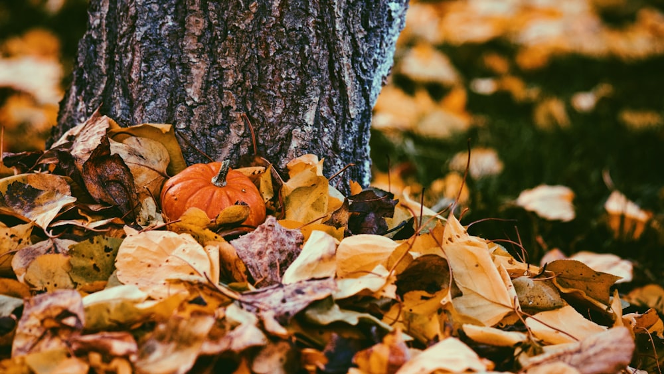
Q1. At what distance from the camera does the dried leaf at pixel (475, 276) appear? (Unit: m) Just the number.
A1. 0.600

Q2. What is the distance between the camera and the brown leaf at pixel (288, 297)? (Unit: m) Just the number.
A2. 0.543

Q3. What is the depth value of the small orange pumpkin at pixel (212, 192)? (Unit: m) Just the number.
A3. 0.657

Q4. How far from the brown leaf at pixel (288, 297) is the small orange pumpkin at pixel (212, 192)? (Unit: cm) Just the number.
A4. 15.1

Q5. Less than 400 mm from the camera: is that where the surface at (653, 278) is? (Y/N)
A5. N

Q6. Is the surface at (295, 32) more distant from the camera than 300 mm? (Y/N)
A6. Y

